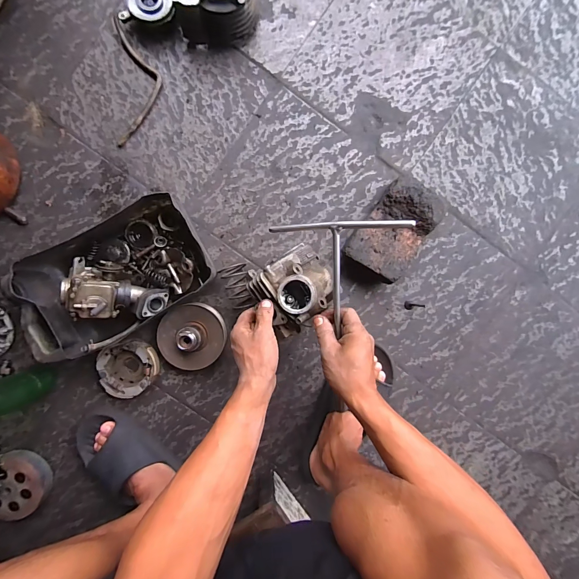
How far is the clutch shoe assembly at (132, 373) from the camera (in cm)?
57.7
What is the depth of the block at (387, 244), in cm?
57.0
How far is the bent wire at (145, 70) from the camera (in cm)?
55.1
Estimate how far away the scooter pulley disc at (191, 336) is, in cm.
56.1
